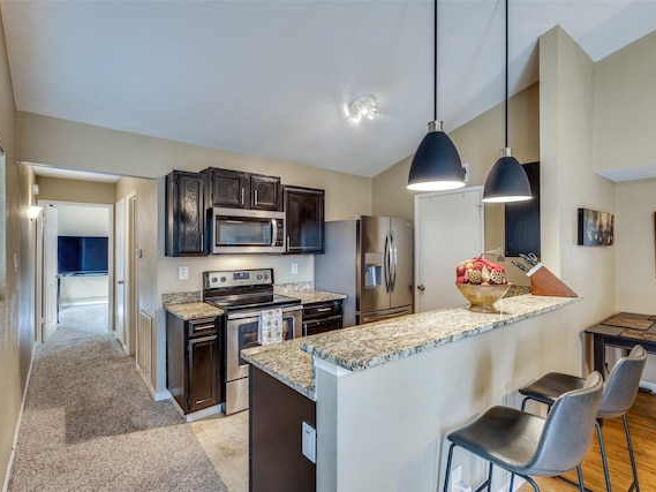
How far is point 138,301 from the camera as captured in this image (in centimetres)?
394

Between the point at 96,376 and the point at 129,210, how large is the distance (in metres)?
1.98

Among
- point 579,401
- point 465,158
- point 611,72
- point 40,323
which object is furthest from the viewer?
point 40,323

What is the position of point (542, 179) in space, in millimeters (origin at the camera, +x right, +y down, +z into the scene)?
(1661, -518, 2704)

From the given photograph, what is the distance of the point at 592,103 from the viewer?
3.16 m

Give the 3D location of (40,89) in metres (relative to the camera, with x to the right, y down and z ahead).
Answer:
(-1.98, -1.08, 2.48)

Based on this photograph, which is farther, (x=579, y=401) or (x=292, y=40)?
(x=292, y=40)

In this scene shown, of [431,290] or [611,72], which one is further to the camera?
[431,290]

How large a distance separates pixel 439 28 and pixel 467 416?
8.56 feet

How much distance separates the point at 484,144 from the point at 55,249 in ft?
21.8

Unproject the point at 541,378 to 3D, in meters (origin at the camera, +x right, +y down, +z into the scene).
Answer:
(1.26, 0.78, 2.07)

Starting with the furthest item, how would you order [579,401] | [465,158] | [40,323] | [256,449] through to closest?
1. [40,323]
2. [465,158]
3. [256,449]
4. [579,401]

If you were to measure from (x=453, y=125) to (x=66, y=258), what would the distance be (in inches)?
356

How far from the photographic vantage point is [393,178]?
4614 mm

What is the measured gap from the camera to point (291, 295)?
399 cm

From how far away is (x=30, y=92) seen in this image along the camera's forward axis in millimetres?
2502

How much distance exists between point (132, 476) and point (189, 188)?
215 cm

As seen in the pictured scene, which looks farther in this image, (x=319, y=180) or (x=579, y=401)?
(x=319, y=180)

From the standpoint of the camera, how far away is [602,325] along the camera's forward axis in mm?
3058

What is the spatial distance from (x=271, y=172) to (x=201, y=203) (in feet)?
3.34

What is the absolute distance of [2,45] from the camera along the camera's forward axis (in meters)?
2.05

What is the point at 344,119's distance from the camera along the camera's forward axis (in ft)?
11.2

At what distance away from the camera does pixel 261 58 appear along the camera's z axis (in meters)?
2.51
